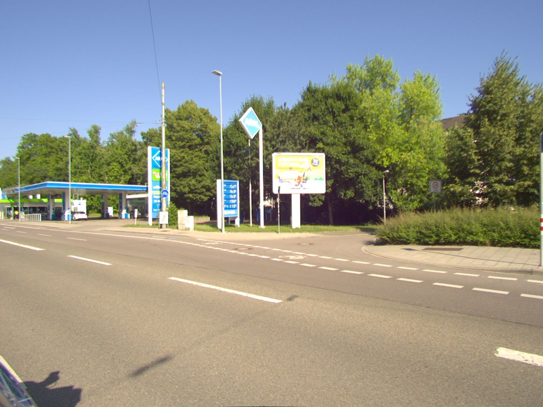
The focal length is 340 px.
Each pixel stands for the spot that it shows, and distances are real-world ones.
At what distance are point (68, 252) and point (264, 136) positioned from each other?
15.5 m

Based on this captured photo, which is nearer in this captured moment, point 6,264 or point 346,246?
point 6,264

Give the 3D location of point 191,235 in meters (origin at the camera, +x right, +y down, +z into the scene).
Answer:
(-5.11, 2.03, 21.61)

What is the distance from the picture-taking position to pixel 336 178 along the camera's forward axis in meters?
29.6

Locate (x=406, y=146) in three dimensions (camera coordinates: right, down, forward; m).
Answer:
(10.72, -4.47, 27.16)

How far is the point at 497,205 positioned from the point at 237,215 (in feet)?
52.1

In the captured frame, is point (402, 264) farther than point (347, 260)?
No

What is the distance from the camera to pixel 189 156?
42.2 m

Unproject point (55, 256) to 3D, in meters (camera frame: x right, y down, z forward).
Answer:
(-7.40, 1.78, 11.46)

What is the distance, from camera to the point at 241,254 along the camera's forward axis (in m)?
12.5

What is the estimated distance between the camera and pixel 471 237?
12.3 metres

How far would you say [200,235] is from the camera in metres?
22.2

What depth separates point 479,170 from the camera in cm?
1603

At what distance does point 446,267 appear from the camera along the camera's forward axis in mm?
9417

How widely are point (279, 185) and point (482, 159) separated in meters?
12.3

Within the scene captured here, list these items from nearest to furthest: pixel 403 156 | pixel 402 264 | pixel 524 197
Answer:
pixel 402 264 < pixel 524 197 < pixel 403 156

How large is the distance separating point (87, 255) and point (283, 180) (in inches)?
578

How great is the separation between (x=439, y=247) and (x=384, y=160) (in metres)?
15.5

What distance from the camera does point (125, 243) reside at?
56.5 feet

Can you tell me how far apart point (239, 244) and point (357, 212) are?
66.2 ft

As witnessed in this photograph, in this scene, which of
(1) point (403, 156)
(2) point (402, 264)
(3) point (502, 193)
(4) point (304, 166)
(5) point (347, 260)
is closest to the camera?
(2) point (402, 264)

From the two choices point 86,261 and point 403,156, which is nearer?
point 86,261

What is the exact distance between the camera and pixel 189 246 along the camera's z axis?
51.0 feet
